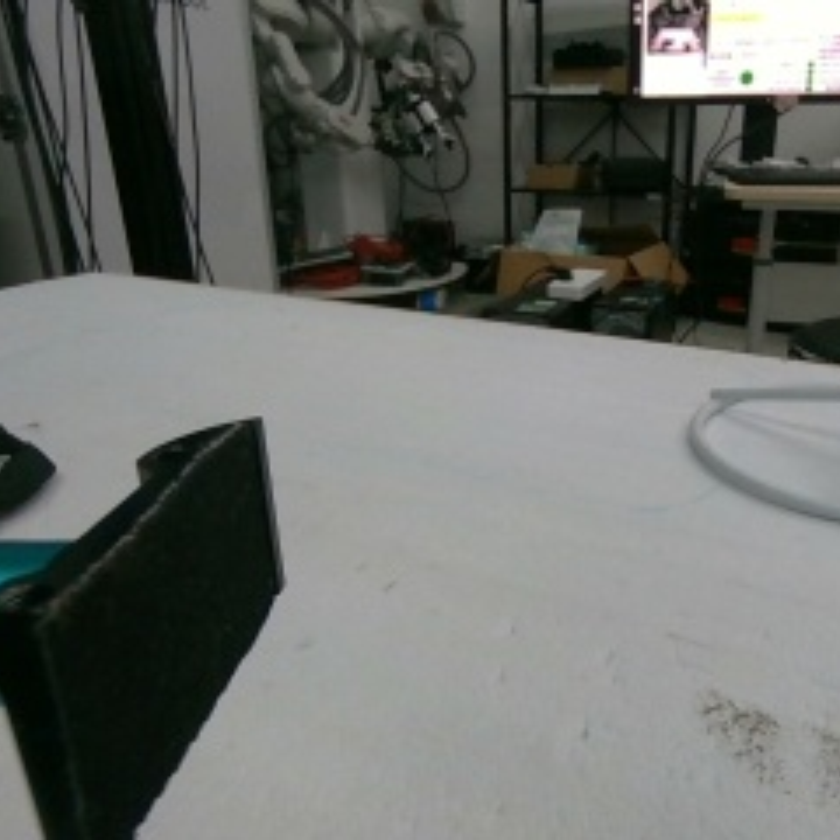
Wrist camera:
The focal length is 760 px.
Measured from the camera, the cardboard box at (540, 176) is 122 inches away.
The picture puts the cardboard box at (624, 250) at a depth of 108 inches.
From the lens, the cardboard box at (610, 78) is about 117 inches away.
